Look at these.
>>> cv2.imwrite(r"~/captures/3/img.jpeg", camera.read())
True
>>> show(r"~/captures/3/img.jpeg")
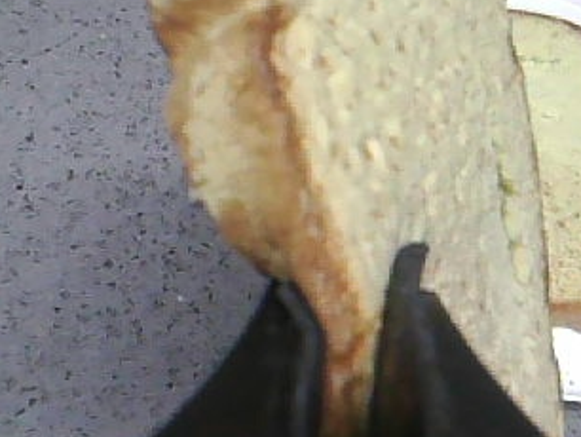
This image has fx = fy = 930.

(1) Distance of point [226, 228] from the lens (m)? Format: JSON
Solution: {"answer_m": 0.114}
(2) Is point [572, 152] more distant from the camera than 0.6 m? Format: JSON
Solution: {"answer": false}
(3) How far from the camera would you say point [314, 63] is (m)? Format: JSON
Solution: {"answer_m": 0.112}
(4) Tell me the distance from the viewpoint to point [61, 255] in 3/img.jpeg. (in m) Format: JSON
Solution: {"answer_m": 0.313}
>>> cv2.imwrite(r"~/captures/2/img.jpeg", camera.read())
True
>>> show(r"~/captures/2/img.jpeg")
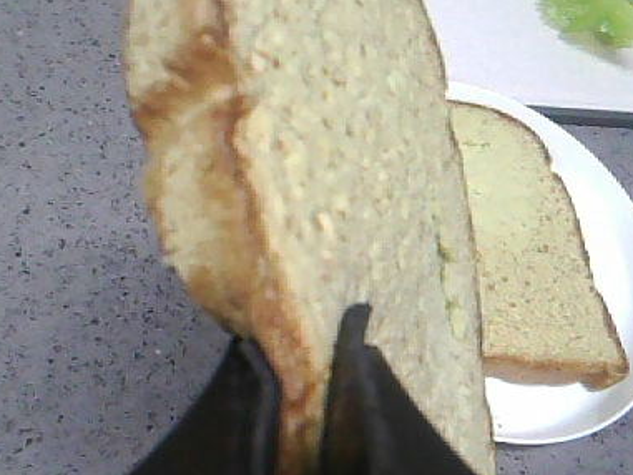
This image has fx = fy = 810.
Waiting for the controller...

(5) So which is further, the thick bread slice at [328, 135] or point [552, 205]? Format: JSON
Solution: {"answer": "point [552, 205]"}
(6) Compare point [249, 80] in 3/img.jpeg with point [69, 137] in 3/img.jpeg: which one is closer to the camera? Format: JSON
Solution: {"answer": "point [249, 80] in 3/img.jpeg"}
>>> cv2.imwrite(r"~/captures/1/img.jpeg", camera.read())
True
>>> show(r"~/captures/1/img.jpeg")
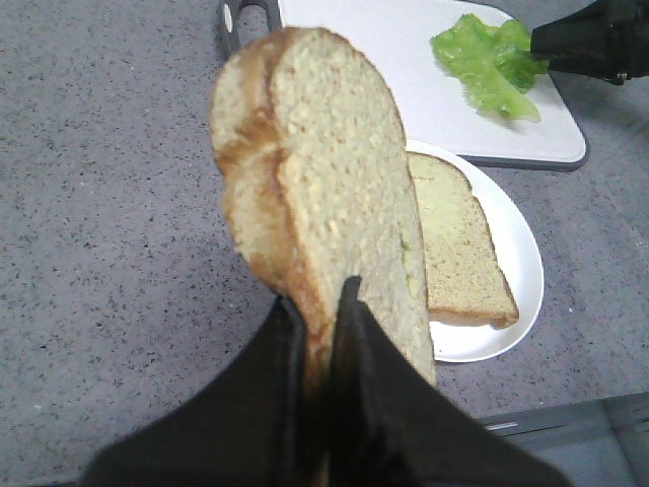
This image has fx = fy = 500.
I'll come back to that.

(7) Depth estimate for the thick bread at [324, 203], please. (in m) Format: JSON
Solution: {"answer_m": 0.120}
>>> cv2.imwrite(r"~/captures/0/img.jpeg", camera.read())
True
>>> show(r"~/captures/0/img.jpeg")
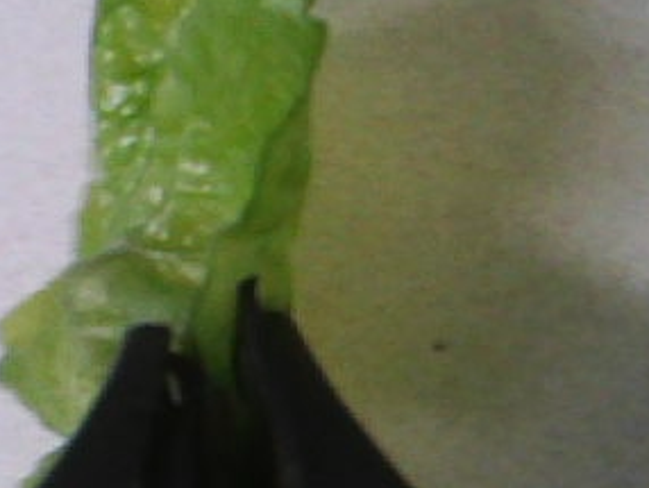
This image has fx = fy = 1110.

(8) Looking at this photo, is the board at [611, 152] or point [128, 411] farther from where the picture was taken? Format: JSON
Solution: {"answer": "board at [611, 152]"}
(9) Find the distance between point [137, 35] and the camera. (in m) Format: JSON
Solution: {"answer_m": 0.144}
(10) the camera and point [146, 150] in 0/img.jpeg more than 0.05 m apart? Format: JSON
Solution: {"answer": true}
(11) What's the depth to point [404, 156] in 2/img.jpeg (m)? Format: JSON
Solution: {"answer_m": 0.151}
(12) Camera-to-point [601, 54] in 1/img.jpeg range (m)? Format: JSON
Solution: {"answer_m": 0.458}
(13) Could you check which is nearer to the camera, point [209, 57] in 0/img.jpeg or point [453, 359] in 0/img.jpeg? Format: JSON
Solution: {"answer": "point [209, 57] in 0/img.jpeg"}
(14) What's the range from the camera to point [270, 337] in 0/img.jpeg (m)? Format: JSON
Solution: {"answer_m": 0.108}
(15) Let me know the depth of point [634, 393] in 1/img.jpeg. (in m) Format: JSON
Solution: {"answer_m": 0.364}
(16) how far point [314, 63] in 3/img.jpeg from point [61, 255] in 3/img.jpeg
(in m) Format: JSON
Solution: {"answer_m": 0.218}
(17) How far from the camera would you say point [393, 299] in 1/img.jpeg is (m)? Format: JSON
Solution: {"answer_m": 0.151}
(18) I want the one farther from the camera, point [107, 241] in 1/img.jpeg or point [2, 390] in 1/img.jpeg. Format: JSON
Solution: {"answer": "point [107, 241] in 1/img.jpeg"}
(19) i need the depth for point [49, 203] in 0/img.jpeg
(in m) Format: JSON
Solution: {"answer_m": 0.221}
